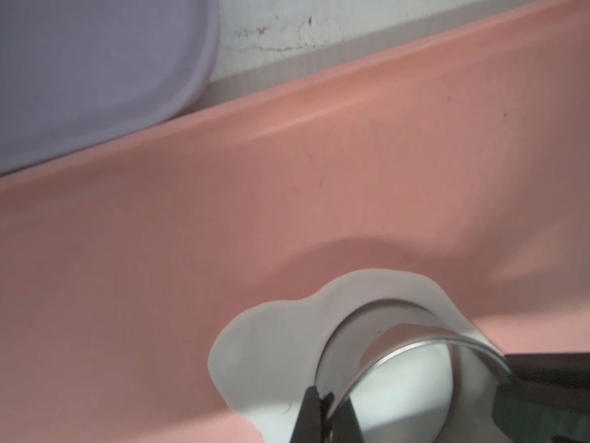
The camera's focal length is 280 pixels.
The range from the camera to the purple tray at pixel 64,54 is four inches.
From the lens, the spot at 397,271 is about five inches away.
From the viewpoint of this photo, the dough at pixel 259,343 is four inches away.
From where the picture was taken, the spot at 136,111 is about four inches away.
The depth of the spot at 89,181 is four inches.
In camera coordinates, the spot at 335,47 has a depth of four inches.
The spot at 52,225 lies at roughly four inches from the camera.
